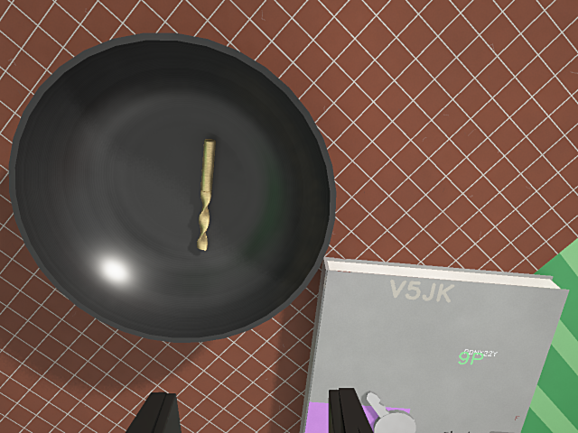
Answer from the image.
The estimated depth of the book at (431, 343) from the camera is 0.285 meters.
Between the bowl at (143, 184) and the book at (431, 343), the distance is 0.196 meters.
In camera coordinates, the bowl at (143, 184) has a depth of 0.262 meters.
